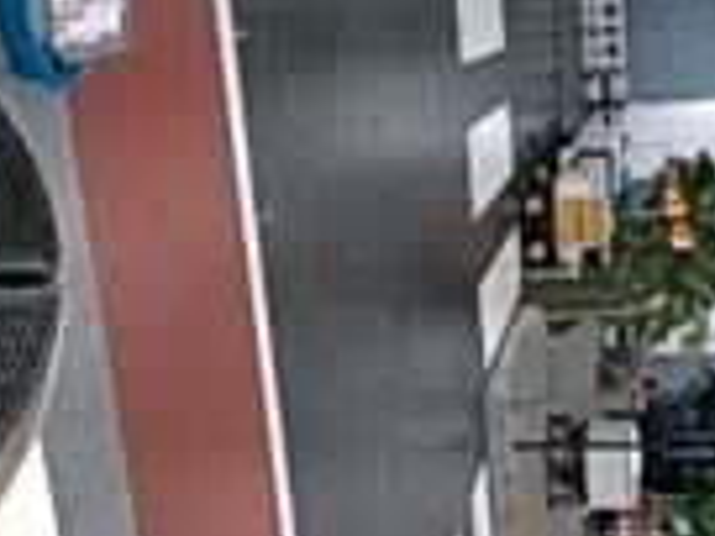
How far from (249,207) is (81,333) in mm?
1032

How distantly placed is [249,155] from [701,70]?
11110 mm

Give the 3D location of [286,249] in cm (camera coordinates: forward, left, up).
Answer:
(352.0, 21.0, 5.6)

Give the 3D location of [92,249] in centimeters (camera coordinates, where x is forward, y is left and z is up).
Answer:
(234.1, 52.9, 3.7)

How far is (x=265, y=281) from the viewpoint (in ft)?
10.95

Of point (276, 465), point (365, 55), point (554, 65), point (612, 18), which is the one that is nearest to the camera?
point (276, 465)

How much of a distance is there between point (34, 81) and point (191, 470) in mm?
1079

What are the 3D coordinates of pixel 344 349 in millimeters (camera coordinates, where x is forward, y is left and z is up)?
(4038, 38, -288)

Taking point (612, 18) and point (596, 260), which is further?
point (612, 18)

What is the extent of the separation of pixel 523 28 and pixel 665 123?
4.95m

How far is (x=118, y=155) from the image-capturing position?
8.135 feet

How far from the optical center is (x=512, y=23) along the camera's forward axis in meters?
8.60

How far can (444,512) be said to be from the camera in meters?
5.49

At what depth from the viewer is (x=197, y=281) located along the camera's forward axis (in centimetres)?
283.6

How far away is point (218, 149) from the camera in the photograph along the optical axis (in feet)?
9.93

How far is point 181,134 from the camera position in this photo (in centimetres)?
278.7

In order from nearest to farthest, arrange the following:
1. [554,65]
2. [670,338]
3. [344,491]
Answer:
[344,491] → [670,338] → [554,65]

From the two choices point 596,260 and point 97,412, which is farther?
point 596,260

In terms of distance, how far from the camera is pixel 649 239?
9.47m

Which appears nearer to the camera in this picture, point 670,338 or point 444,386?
point 444,386

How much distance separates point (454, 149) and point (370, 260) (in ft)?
6.45

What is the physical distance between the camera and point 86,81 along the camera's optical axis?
2360 mm

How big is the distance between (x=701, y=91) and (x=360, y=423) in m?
10.33
